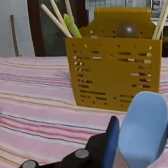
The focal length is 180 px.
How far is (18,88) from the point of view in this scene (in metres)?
0.410

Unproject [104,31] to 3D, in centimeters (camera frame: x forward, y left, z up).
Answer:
(32.3, -3.5, 9.7)

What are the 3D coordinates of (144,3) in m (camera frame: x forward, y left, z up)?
(1.313, -0.469, 0.672)

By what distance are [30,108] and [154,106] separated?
280 mm

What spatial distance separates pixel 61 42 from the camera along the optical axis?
70.72 inches

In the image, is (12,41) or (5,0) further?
(12,41)

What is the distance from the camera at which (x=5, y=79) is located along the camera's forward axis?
0.461 m

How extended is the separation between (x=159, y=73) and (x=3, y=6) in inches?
73.03

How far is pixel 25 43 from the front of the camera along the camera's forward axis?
1.894m

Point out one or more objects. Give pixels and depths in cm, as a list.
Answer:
- light blue spoon (144, 124): 10.5 cm

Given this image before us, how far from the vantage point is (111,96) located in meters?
0.295

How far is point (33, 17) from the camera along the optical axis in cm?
173.0

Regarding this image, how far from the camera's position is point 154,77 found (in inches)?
9.74

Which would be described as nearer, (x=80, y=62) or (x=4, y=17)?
(x=80, y=62)

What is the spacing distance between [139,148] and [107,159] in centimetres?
3.0

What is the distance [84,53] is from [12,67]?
33.1 centimetres

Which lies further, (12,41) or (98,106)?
(12,41)

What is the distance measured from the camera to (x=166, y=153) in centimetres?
20.3
